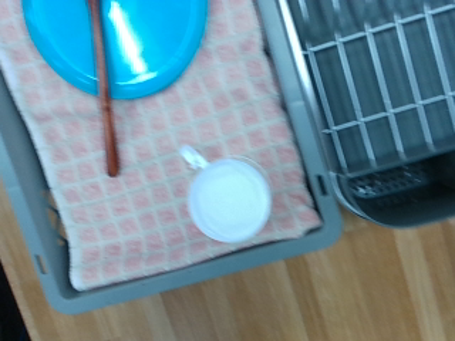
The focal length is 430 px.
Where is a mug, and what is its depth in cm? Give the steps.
Pixel: (229, 199)
Endpoints: (223, 159), (236, 242)
Apparent size = sqrt((236 - 223)^2 + (242 - 159)^2) = 84 px
True size: about 6.8 cm
Distance = focal length * true size / apparent size = 430 * 6.8 / 84 = 34.8 cm
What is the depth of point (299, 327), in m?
0.54
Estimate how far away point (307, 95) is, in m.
0.39
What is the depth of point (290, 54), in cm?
38.4
